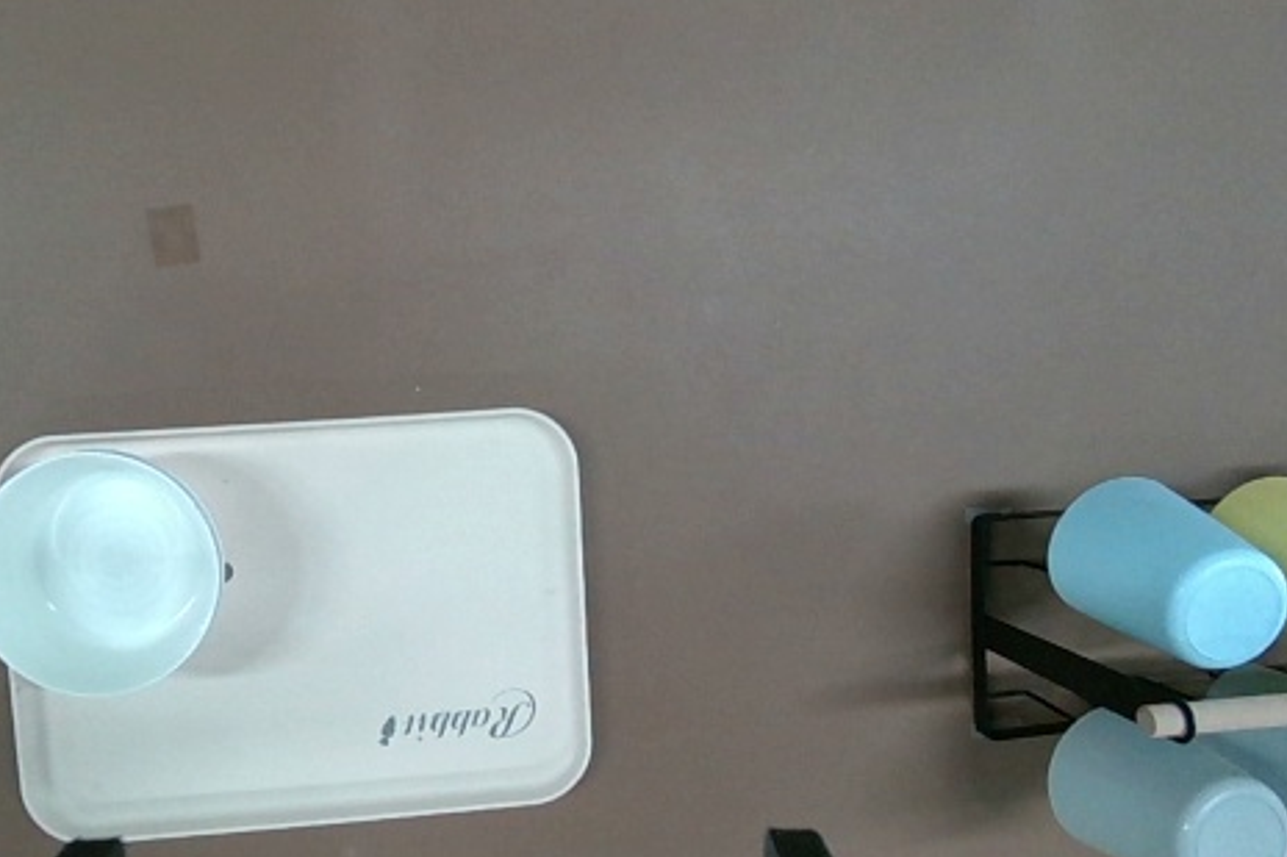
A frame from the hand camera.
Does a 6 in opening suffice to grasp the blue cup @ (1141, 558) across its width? Yes
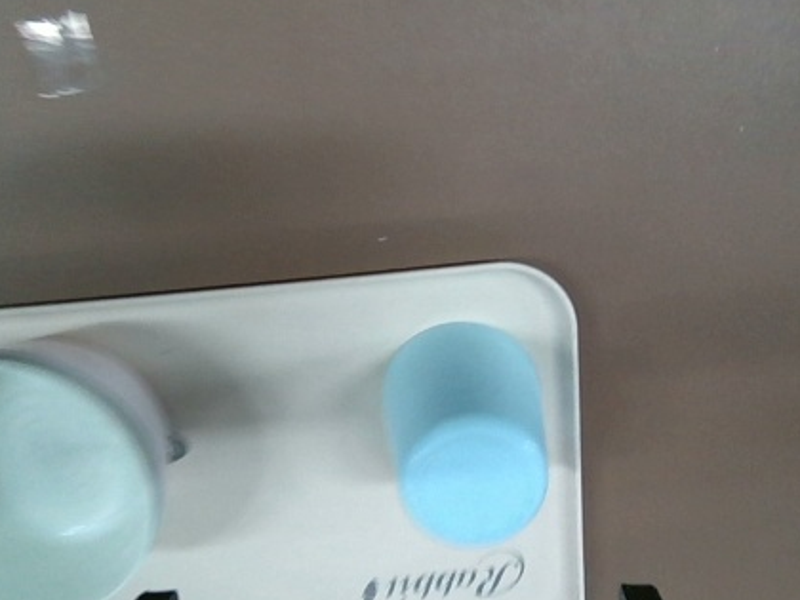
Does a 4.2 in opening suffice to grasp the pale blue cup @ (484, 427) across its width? Yes
